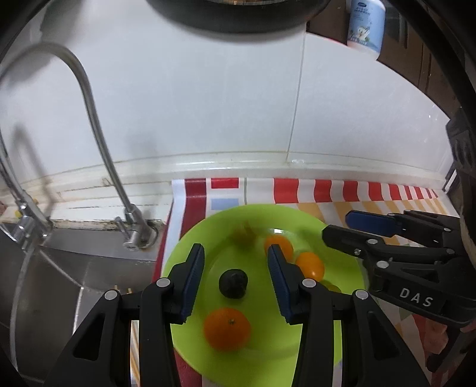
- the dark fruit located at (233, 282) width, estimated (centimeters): 2.7
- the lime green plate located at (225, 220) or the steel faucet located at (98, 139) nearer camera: steel faucet
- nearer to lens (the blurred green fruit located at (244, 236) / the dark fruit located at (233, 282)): dark fruit
